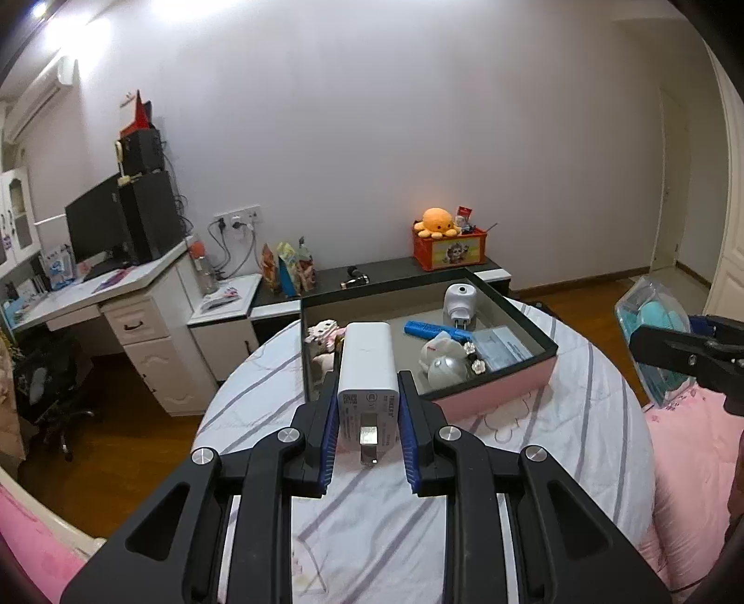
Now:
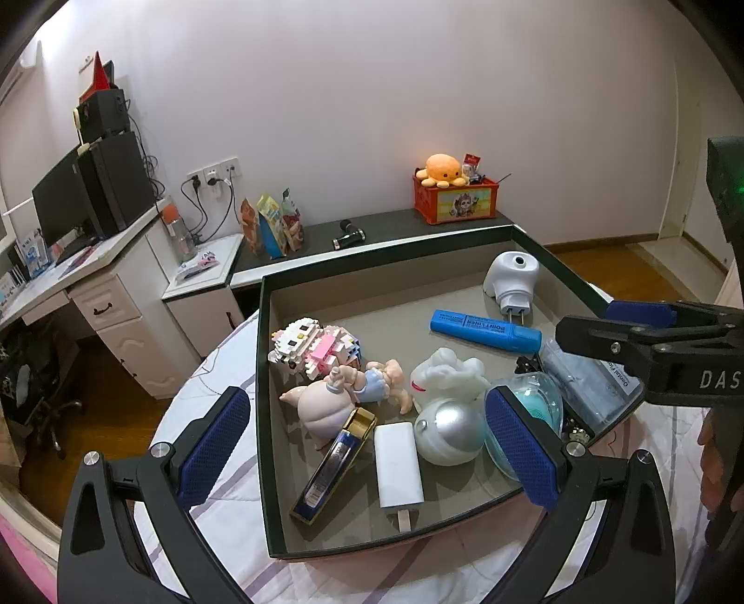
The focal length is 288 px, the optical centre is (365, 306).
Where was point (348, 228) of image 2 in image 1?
[354, 273]
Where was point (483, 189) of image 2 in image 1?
[473, 238]
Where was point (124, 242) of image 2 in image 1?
[160, 269]
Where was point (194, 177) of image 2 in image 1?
[220, 219]
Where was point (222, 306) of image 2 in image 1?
[241, 336]
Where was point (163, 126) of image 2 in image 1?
[194, 169]
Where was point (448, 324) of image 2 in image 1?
[415, 328]
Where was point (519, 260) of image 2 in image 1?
[462, 289]
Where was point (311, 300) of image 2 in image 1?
[329, 315]
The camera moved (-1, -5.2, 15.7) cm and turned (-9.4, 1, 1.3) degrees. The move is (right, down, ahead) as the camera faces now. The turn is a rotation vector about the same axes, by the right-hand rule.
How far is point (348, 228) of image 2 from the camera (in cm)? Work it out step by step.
In image 1: (354, 273)
Lens distortion: small
With the camera's turn undone = (354, 273) rotated by (9.4, -1, -1.3) degrees = (347, 224)
Shift in y = 224 − 228 = -4 px, too small to triangulate
Depth by eye ≈ 109.5 cm
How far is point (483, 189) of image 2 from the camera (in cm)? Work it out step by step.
In image 1: (473, 238)
Lens distortion: too large to triangulate
Depth by eye ≈ 104.8 cm
